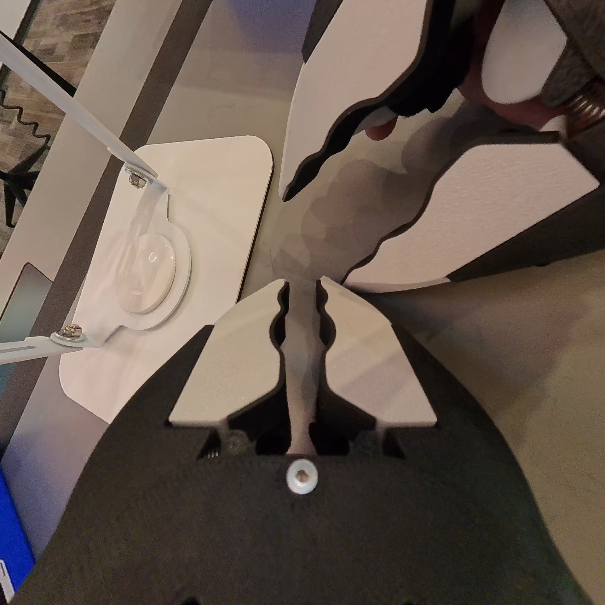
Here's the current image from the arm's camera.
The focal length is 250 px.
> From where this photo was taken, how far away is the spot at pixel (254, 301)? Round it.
Roughly 4 inches from the viewpoint.
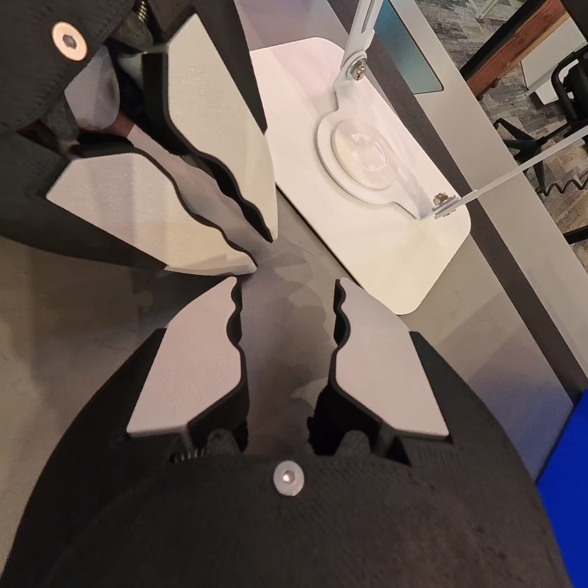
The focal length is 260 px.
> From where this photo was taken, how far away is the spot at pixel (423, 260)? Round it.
Roughly 8 inches from the viewpoint.
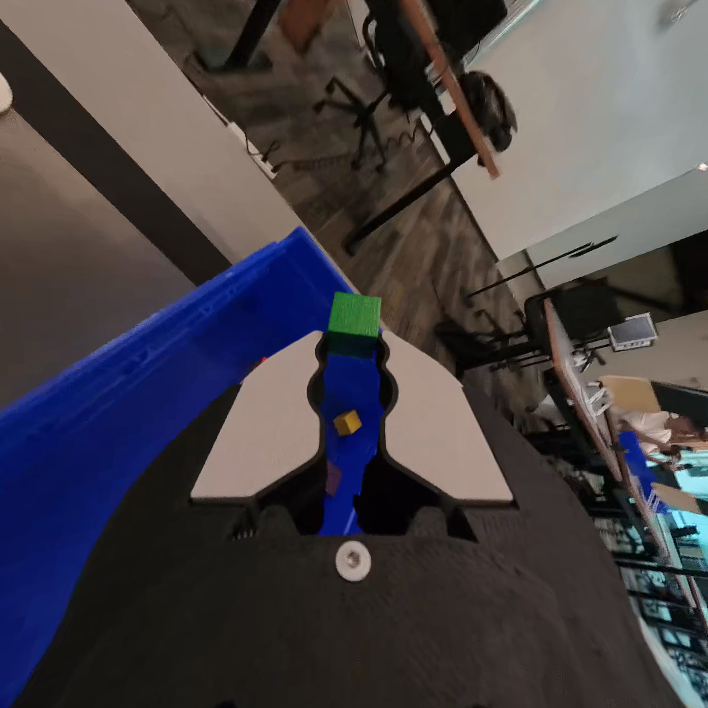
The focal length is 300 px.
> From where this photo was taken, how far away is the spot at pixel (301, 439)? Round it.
Roughly 3 inches from the viewpoint.
